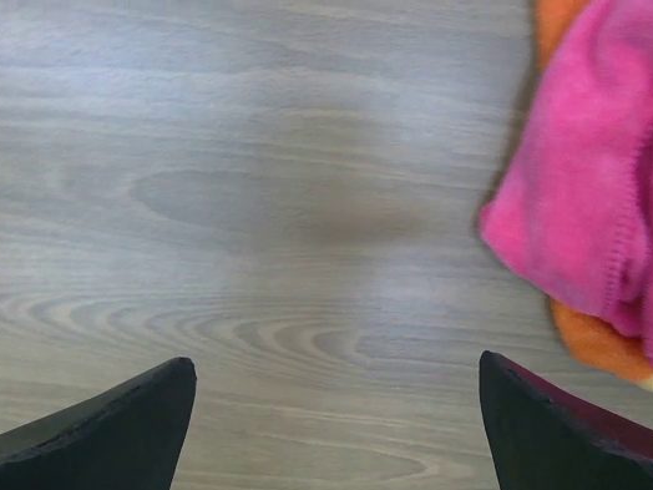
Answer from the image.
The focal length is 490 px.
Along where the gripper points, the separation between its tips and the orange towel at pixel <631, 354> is 4.9 centimeters.
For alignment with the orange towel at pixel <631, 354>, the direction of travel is right.
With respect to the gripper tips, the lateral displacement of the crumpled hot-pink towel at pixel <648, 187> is 12.8 centimeters right.
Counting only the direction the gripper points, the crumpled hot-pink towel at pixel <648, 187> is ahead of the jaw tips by 8.4 centimeters.
